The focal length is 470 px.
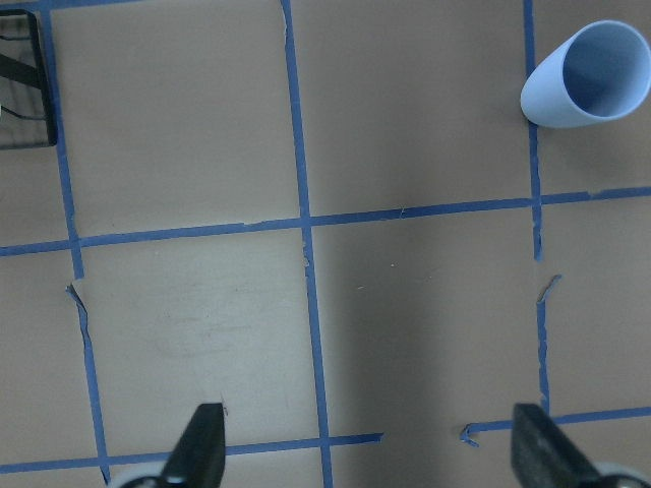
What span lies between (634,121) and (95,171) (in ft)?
1.840

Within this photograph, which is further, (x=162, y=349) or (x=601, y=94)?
(x=162, y=349)

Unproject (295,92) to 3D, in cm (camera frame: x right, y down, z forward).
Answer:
(-3.5, -15.4, 47.9)

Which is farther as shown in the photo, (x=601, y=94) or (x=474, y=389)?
(x=474, y=389)

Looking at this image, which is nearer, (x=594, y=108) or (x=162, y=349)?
(x=594, y=108)

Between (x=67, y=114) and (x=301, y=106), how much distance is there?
239mm

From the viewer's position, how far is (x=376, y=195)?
0.489m

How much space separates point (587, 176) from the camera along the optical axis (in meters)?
0.490

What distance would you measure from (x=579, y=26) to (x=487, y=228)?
0.225m

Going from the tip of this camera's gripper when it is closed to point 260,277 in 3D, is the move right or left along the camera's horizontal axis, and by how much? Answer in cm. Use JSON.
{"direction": "left", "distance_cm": 8.5}

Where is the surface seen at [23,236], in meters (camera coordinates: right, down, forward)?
(-0.319, -0.007, 0.489)

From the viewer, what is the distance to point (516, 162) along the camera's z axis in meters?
0.488

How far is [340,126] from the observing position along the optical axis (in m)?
0.483

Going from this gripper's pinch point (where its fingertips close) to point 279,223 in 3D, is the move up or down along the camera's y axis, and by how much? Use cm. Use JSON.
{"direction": "up", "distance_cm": 7.9}

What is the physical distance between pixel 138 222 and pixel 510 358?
41.9cm

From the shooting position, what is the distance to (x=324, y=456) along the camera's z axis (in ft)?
1.685

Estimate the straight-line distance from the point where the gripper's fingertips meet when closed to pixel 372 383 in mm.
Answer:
360

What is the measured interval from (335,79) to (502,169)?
7.73 inches

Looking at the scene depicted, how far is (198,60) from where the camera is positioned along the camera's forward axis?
1.561 feet

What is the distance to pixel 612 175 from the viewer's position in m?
0.491

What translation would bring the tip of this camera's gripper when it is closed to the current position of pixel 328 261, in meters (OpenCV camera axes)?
(-0.014, -0.039, 0.334)

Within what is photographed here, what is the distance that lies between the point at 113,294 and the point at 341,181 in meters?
0.268

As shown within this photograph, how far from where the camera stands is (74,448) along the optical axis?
51.0 cm

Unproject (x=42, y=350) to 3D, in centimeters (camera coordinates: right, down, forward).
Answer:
(-30.7, 11.4, 50.0)

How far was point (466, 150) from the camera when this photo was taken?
0.486 meters
